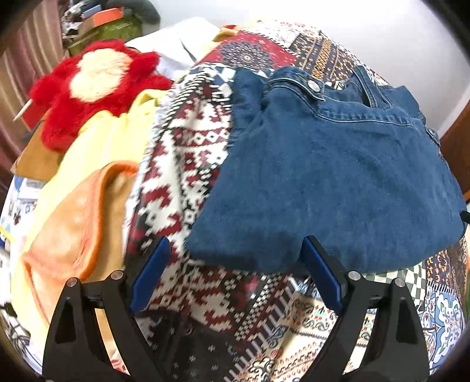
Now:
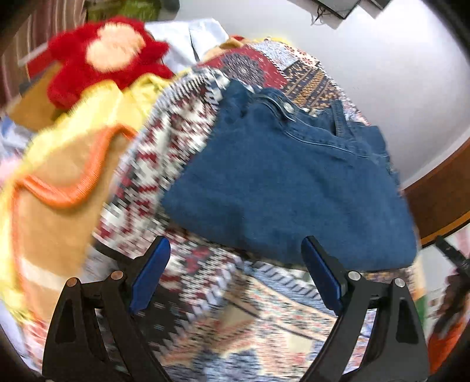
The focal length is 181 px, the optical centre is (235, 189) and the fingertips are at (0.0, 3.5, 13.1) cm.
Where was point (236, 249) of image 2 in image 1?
[288, 271]
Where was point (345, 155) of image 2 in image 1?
[388, 127]
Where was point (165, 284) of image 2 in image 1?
[216, 327]
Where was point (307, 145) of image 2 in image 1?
[345, 126]
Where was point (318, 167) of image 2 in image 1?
[363, 151]
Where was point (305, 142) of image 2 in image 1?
[342, 123]
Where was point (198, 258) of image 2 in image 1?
[247, 291]
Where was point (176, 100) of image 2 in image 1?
[177, 110]
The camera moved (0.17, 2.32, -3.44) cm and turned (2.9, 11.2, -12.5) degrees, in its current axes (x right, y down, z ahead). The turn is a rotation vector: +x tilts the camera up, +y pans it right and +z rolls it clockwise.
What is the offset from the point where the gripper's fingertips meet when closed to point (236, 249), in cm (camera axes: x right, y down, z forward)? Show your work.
In image 1: (288, 271)
Lens distortion: too large to triangulate
Depth ≈ 16.7 cm
Right of the camera ≈ 0.0 cm
Down from the camera ≈ 5.7 cm
Offset = (right, down, depth) − fingertips = (0.0, 5.7, 16.7) − (0.0, 3.5, 13.1) = (0.0, 2.2, 3.6) cm
Between the fingers? no
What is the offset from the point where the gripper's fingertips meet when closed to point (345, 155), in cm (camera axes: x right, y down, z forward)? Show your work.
In image 1: (388, 127)
Lens distortion: too large to triangulate
Depth ≈ 24.4 cm
Right of the camera ≈ 17.4 cm
Down from the camera ≈ -5.4 cm
Offset = (right, down, depth) − fingertips = (17.4, -5.4, 24.4) − (0.0, 3.5, 13.1) = (17.4, -8.9, 11.3) cm
Between the fingers? no
